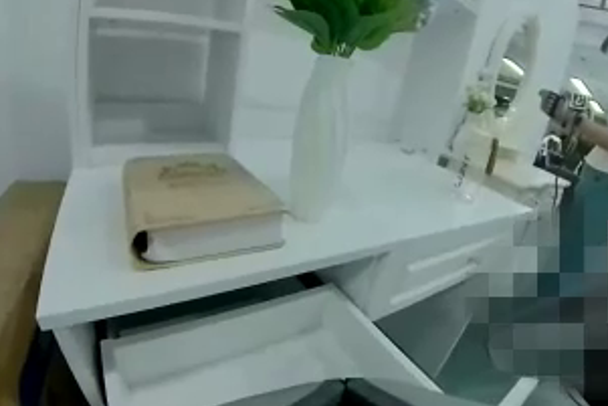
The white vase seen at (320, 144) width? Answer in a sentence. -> It measures about 6.3 centimeters.
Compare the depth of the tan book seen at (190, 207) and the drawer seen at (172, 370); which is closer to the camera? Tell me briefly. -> The tan book, by the look of it.
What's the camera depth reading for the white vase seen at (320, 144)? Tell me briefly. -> Estimated at 35.2 centimeters.
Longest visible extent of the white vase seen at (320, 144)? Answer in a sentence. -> It measures roughly 20.5 centimeters.
